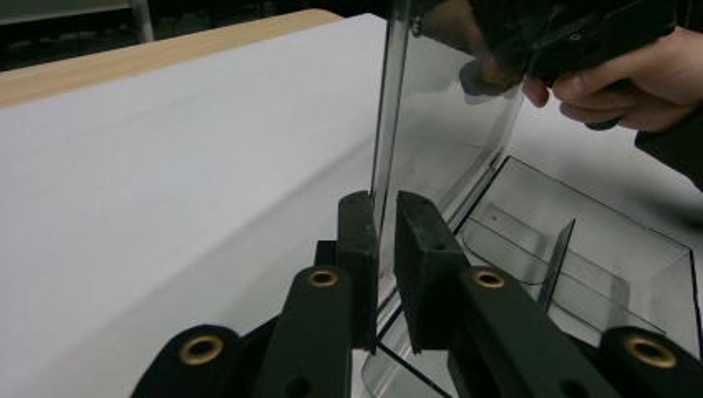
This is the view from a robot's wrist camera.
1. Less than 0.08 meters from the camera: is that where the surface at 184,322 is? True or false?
False
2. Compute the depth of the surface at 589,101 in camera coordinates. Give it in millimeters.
261
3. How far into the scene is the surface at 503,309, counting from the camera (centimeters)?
6.2
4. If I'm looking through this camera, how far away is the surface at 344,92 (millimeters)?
375
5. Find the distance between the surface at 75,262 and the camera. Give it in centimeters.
18.8
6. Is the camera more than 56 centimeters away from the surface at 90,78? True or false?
False
